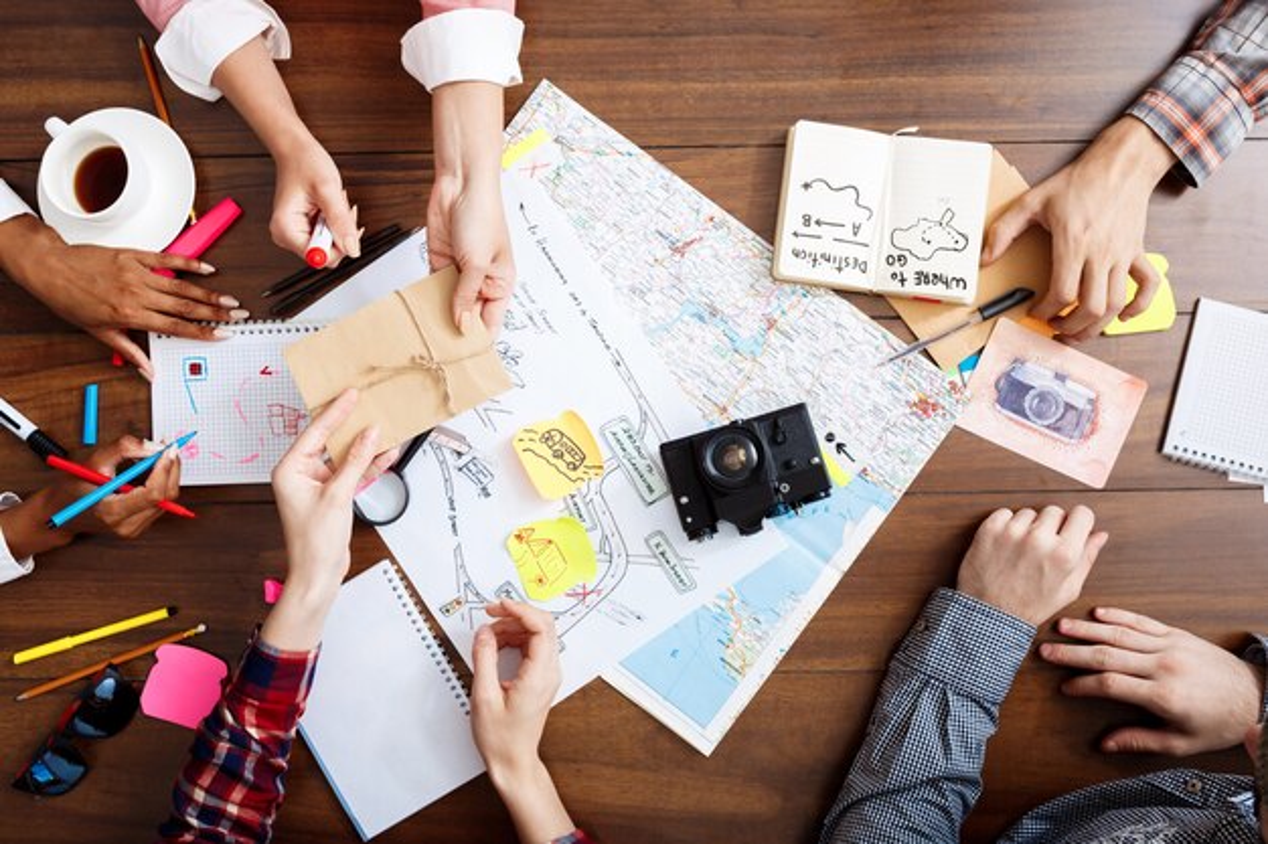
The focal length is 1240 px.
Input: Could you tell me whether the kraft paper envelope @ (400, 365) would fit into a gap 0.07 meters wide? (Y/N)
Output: N
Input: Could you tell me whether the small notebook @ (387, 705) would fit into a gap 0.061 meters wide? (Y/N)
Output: N
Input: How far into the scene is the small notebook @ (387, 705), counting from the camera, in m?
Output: The camera is separated from the small notebook @ (387, 705) by 1.024 meters.
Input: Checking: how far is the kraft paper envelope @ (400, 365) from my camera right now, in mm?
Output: Looking through the camera, the kraft paper envelope @ (400, 365) is about 926 millimeters away.
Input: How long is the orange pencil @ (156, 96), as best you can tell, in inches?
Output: At its longest, the orange pencil @ (156, 96) measures roughly 6.6 inches.
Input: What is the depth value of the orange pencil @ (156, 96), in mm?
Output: From the lens, the orange pencil @ (156, 96) is about 1055 millimeters away.
